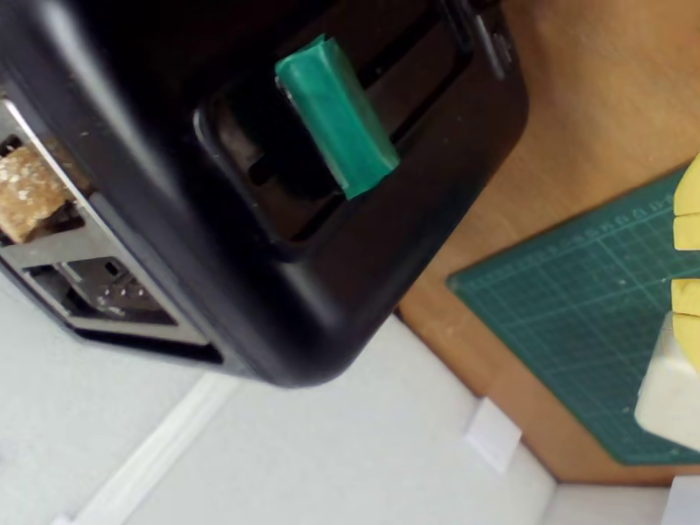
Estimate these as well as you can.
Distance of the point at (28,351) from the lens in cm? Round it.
52 cm

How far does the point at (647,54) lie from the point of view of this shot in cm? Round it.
32 cm

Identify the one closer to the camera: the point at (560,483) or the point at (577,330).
the point at (577,330)

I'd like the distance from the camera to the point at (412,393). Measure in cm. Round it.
65 cm

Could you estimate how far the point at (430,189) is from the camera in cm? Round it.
28 cm

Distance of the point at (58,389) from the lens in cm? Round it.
52 cm

